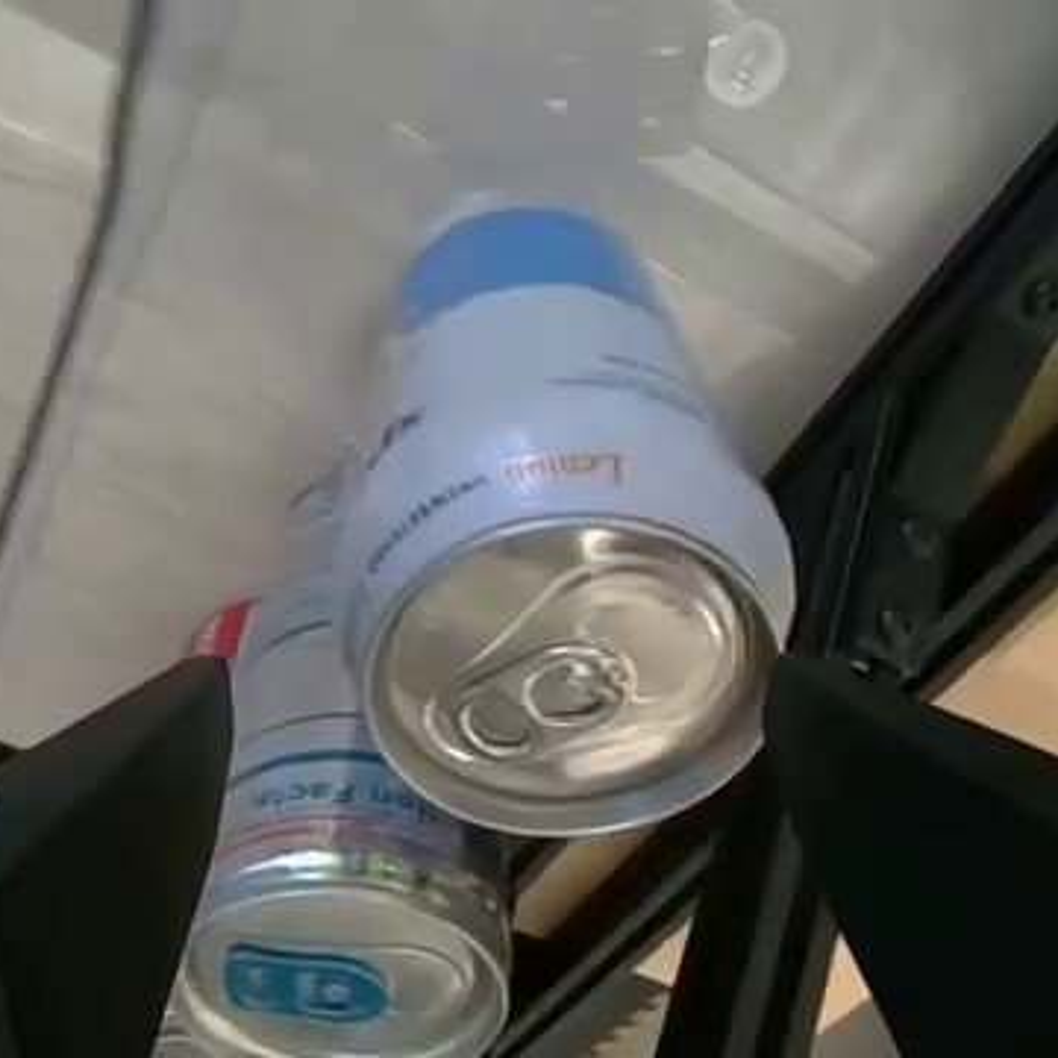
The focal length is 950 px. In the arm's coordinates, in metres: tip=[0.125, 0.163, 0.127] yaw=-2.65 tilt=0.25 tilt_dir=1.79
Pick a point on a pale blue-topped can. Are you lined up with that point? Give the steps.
Pale blue-topped can: pixel (565, 574)
Going straight down, the gripper lands at: (512, 619)
Error right in the picture: about 0.006 m
Error up in the picture: about 0.007 m
Picture right, in the arm's axes = (cos(yaw), sin(yaw)) = (cos(-2.65), sin(-2.65)) = (-0.882, -0.472)
Picture up, in the arm's axes = (-sin(yaw), cos(yaw)) = (0.472, -0.882)
Move = error right * picture right + error up * picture up = 0.006 * (-0.882, -0.472) + 0.007 * (0.472, -0.882) = (-0.002, -0.009) m
Goal = tip + move = (0.125, 0.163) + (-0.002, -0.009) = (0.123, 0.154) m
Distance to move = sqrt((-0.002)^2 + (-0.009)^2) = 0.009 m
Lined up (within 0.02 m)? 0.009 < 0.02, so yes
